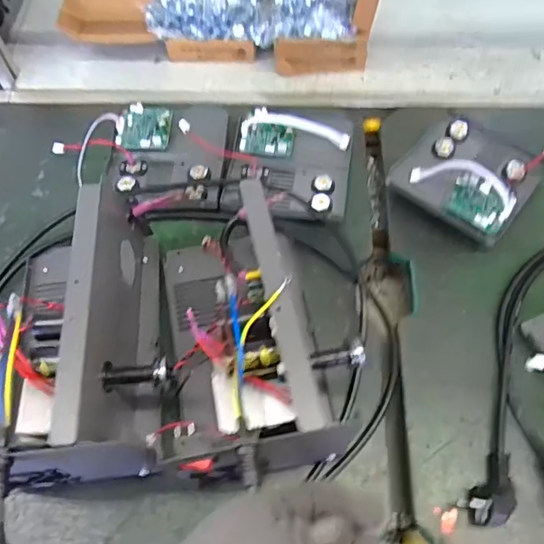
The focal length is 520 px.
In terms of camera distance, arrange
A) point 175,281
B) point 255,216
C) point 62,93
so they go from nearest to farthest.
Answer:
point 255,216
point 175,281
point 62,93

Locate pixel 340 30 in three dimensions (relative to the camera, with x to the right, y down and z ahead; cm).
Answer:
(9.7, -33.9, 73.6)

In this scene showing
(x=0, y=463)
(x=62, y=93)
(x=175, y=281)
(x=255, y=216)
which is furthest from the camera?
(x=62, y=93)

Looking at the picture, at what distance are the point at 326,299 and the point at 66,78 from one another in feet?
1.847

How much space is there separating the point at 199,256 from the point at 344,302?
0.613 ft

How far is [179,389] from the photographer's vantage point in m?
0.559

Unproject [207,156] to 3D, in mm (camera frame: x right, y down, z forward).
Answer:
(-86, -155, 703)

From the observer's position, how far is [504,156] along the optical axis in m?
0.718

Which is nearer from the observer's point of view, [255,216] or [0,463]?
[0,463]

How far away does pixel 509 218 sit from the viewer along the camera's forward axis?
63.8cm

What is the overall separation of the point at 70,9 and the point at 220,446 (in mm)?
734

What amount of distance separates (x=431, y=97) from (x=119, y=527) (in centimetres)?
69.4

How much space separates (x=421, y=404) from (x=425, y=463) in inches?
2.37

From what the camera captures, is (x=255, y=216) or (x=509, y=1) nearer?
(x=255, y=216)

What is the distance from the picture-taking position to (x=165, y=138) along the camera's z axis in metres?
0.713

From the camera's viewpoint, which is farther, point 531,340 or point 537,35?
point 537,35

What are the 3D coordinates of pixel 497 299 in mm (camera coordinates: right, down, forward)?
(271, 34, 629)

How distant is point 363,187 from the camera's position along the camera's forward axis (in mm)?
696

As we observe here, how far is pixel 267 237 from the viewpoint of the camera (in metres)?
0.459

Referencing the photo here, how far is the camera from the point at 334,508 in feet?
1.026

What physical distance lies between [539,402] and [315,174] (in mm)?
379

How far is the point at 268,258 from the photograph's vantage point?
45.3cm

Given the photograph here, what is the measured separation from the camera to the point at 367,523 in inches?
12.06
